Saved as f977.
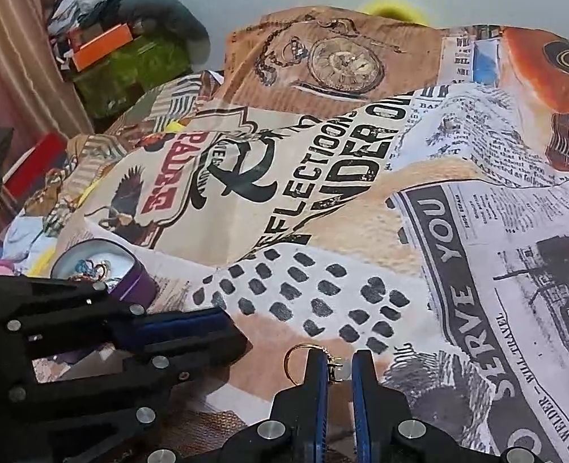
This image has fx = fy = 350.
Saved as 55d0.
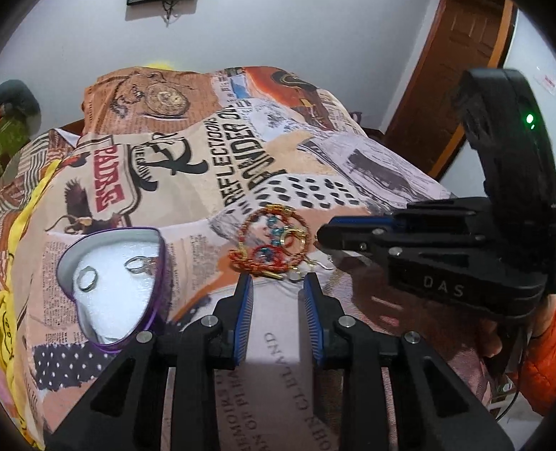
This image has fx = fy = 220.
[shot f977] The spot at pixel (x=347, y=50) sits 55.8 cm from the camera.
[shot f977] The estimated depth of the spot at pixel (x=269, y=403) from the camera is 13.7 cm.
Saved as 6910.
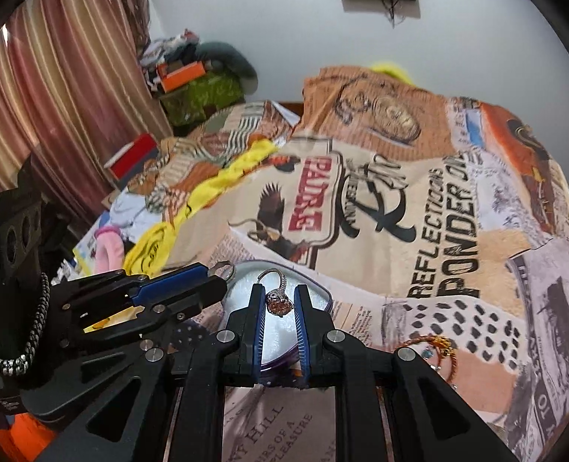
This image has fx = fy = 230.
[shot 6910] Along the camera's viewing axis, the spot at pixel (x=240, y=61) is 121.1 cm out.
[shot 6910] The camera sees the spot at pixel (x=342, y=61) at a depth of 106.3 cm.
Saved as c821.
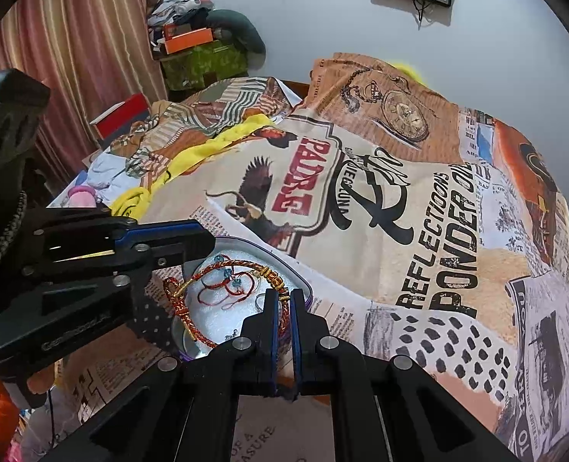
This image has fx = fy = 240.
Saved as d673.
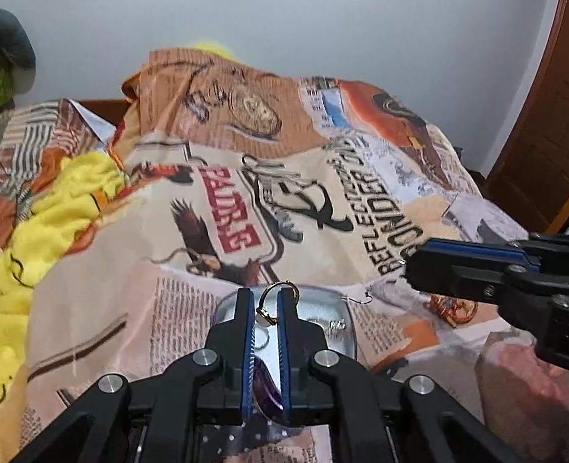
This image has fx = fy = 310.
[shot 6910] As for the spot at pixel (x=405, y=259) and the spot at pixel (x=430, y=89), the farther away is the spot at pixel (x=430, y=89).
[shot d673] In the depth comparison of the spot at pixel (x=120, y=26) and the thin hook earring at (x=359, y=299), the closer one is the thin hook earring at (x=359, y=299).
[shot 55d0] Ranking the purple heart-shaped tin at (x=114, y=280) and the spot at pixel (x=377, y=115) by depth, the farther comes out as the spot at pixel (x=377, y=115).
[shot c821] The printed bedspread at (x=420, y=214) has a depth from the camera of 22.2 cm.
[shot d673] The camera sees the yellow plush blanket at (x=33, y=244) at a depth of 27.5 cm.
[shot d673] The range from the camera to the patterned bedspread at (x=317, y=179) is 38.8 cm.
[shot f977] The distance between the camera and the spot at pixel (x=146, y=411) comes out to 10.6 cm.
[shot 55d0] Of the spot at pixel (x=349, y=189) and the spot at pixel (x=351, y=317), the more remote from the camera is the spot at pixel (x=349, y=189).
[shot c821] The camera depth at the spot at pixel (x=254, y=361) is 7.1 cm.
